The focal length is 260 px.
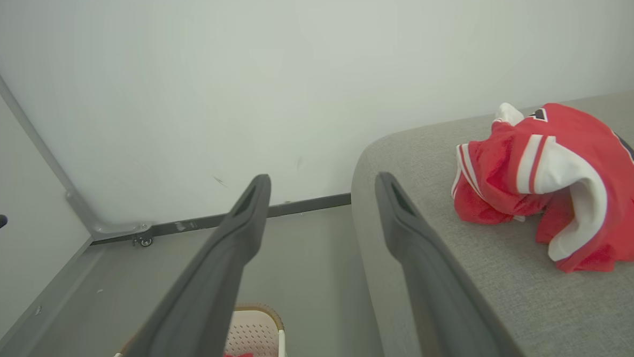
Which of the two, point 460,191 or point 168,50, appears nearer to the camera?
point 460,191

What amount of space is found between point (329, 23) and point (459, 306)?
73.2 centimetres

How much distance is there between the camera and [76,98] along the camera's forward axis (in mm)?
735

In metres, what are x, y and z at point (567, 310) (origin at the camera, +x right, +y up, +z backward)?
(0.205, -0.107, -0.206)

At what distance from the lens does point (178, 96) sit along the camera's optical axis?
2.447 ft

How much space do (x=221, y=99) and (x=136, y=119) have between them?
0.27 metres

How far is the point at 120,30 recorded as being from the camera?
65.9 cm

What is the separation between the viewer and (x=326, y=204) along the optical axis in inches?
37.61

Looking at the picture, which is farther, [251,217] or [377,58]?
[377,58]

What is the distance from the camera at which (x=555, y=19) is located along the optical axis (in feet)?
2.19

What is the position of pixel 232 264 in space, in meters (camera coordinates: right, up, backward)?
(-0.025, -0.026, -0.077)

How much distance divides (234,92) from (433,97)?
56.0 centimetres

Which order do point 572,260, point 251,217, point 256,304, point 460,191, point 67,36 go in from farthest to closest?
point 67,36, point 256,304, point 460,191, point 572,260, point 251,217

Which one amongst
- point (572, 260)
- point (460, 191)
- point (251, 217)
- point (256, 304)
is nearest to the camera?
point (251, 217)

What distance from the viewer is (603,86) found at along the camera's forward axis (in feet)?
2.49

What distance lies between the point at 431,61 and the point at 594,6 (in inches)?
16.28

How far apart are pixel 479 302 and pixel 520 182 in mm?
199

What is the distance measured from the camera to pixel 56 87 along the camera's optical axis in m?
0.72

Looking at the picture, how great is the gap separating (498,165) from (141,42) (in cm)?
82.6

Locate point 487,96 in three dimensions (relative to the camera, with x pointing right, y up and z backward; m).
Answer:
(0.485, 0.234, -0.771)

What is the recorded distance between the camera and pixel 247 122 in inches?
31.19

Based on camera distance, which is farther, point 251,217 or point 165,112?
point 165,112

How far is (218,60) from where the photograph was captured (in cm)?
70.5
